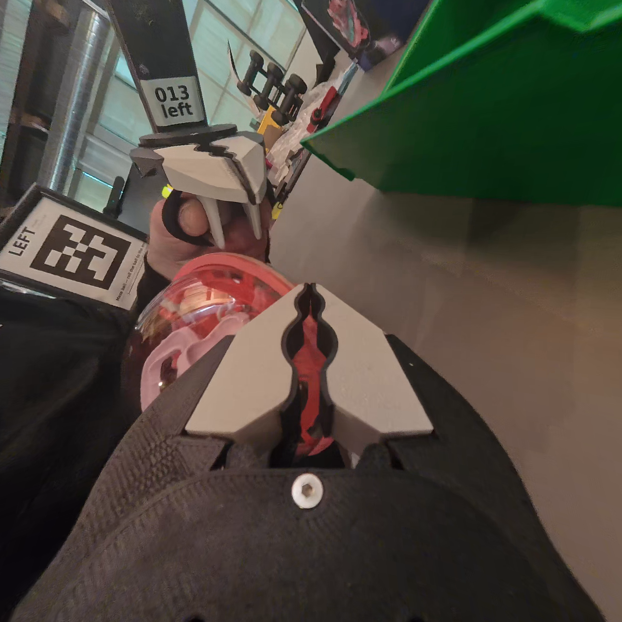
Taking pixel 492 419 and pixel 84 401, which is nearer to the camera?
pixel 492 419

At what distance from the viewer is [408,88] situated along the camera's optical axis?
0.334 feet

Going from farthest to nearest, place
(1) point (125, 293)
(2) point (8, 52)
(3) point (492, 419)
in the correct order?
(2) point (8, 52)
(1) point (125, 293)
(3) point (492, 419)

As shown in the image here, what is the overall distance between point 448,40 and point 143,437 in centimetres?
39.7

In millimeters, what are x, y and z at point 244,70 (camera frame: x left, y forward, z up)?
(1048, 4130, 3801)

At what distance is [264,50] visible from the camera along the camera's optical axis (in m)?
4.074

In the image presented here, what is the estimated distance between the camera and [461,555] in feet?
0.138

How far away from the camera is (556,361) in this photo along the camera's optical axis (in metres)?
0.112

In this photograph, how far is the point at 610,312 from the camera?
0.104 meters

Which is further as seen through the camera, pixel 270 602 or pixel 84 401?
pixel 84 401

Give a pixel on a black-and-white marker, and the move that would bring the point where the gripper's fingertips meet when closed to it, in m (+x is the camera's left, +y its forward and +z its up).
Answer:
(77,249), offset (0.576, 0.491, 0.137)

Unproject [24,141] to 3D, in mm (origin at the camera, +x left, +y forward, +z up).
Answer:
(3754, 3423, 2220)

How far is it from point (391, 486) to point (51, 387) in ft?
0.959

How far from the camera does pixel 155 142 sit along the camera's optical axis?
0.183 meters

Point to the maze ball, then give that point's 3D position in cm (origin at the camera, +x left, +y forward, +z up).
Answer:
(201, 309), at (6.4, 15.3, 0.1)

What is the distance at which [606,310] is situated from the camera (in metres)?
0.105

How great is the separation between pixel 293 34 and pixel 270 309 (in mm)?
5850

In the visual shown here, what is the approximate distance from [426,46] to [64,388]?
18.23 inches

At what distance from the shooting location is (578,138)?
3.42 inches
